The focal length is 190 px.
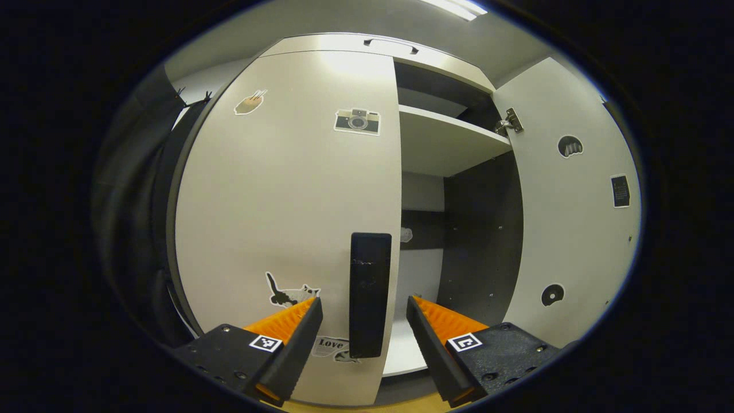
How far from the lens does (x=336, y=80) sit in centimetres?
18.4

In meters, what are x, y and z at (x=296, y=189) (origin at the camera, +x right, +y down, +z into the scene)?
(-0.063, -0.021, 0.158)

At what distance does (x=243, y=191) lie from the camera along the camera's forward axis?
0.486 feet

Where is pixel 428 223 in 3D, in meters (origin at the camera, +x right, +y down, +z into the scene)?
(0.190, 0.047, 0.528)

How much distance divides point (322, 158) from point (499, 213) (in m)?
0.35

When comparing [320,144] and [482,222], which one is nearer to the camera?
[320,144]

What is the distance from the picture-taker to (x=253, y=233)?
0.15 metres

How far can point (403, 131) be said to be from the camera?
0.867ft

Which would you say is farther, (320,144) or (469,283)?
(469,283)

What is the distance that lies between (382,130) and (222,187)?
0.601 feet

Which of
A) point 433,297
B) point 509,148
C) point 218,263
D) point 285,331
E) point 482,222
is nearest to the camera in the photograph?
point 285,331

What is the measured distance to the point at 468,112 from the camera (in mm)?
346

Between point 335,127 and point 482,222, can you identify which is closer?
point 335,127

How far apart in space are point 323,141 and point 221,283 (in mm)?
202

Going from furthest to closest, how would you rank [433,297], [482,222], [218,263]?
[433,297] > [482,222] > [218,263]

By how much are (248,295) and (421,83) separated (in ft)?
1.62

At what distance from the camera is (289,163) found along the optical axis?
0.16 metres

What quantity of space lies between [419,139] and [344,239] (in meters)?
0.24

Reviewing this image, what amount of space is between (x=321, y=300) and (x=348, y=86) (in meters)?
0.28

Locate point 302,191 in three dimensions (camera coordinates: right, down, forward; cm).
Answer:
(-5.7, -1.9, 15.9)

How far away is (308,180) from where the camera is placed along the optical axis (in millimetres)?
161

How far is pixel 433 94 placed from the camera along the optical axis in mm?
322

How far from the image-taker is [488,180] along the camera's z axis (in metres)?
0.34
